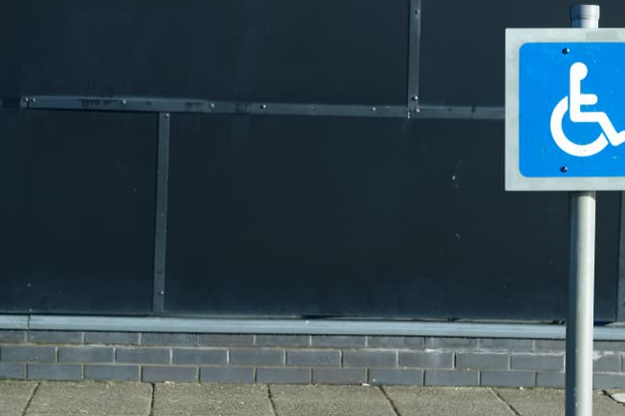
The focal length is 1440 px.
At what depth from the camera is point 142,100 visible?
847 centimetres

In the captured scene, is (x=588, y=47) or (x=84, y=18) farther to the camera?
(x=84, y=18)

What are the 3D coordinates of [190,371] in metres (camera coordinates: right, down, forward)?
(-0.72, 0.97, 8.56)

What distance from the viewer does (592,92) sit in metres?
5.79

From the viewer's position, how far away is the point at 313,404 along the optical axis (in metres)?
8.10

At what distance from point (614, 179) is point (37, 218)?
3.90 m

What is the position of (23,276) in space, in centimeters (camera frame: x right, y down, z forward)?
(-169, 40, 849)

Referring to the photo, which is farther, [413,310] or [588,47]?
[413,310]

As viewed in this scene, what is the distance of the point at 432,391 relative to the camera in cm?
856

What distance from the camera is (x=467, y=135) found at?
28.1 feet

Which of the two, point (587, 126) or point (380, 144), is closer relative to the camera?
point (587, 126)

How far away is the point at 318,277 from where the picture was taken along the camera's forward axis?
8.57 meters

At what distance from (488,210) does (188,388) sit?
2.07m

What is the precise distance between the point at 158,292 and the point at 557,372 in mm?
2445

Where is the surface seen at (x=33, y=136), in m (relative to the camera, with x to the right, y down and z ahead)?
(-1.63, -0.42, 8.47)

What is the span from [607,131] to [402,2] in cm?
295

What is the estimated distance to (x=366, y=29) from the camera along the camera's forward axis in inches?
336

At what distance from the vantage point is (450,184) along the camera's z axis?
8.57 meters

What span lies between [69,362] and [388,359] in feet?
6.19

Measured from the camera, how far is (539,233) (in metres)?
8.62

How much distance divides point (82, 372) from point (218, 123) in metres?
1.67
